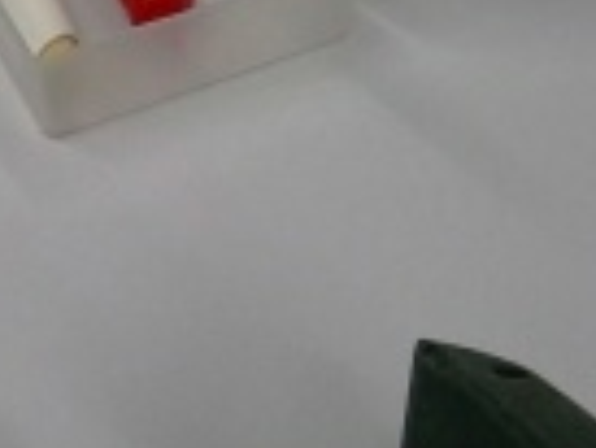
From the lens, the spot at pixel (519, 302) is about 17 cm away.
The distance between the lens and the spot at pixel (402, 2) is 22 cm.
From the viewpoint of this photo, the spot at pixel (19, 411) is 14 cm away.
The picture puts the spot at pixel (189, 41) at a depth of 19 cm.
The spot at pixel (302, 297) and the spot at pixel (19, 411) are 5 cm apart.
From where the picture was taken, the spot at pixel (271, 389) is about 15 cm away.
